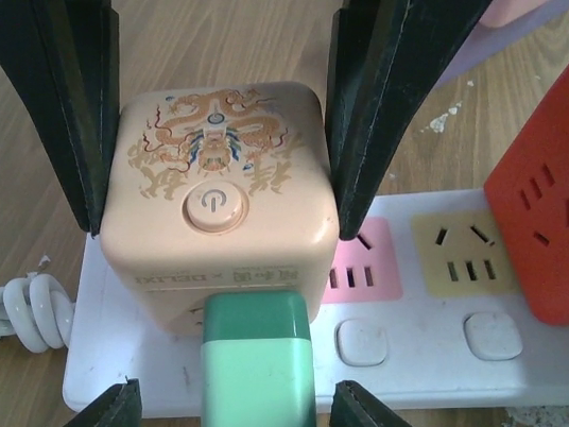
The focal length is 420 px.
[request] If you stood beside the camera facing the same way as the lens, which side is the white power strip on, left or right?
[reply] Right
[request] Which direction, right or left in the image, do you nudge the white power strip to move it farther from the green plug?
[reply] Right
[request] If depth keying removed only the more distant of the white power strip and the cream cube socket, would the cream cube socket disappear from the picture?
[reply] No
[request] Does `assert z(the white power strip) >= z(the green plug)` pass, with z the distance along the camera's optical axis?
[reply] Yes
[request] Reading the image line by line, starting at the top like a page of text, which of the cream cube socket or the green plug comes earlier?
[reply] The cream cube socket
